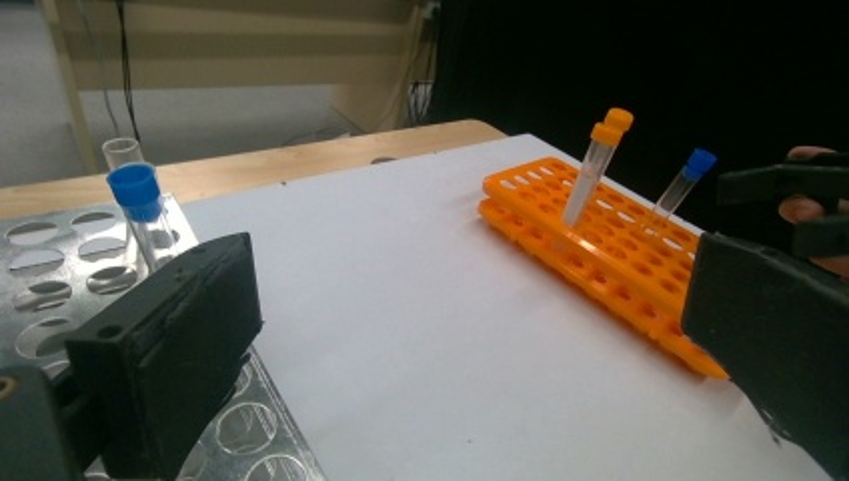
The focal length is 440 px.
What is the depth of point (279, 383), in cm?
24.7
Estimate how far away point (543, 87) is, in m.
1.331
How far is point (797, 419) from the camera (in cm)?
6.8
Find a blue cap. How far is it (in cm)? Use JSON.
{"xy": [133, 185], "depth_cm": 16.2}
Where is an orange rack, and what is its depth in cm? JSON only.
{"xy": [623, 255], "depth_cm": 34.6}
